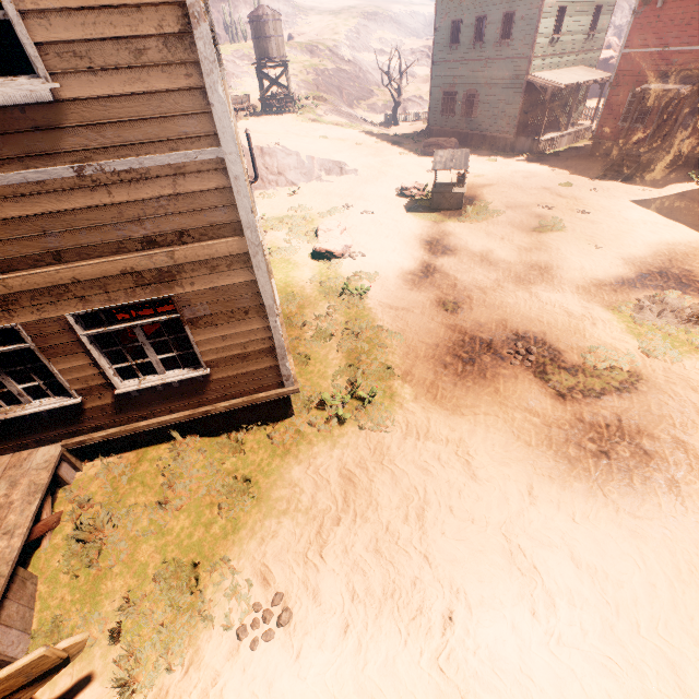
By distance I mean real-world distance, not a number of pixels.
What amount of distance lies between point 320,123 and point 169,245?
100.0ft

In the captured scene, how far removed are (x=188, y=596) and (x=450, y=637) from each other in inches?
142

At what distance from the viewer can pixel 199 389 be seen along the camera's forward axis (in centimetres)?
615

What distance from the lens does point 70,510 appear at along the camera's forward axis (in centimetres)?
558

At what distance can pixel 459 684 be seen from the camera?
4.14m

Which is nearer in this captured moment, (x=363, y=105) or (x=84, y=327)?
(x=84, y=327)

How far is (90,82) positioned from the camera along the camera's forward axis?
11.4 ft

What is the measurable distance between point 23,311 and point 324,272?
344 inches

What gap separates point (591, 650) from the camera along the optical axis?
4.31 meters

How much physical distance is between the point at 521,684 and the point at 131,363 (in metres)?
6.78

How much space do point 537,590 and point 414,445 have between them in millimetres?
2762

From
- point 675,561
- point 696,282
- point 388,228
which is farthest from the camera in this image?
point 388,228

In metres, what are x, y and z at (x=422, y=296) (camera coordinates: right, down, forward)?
(2.23, -1.63, 10.73)

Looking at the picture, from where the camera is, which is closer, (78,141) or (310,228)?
(78,141)

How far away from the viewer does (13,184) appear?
12.4 ft

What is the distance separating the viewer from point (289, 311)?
10.5m

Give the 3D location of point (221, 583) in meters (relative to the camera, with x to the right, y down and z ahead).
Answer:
(-1.85, 3.37, 5.03)

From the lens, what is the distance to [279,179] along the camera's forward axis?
66.4ft

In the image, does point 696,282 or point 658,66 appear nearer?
point 696,282

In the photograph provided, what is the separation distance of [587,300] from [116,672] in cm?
1239

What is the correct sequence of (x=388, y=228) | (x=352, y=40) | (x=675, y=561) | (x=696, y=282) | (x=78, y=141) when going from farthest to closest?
(x=352, y=40), (x=388, y=228), (x=696, y=282), (x=675, y=561), (x=78, y=141)

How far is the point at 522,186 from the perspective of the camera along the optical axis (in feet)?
58.7

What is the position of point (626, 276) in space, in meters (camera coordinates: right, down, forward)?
(8.44, -2.21, 10.65)
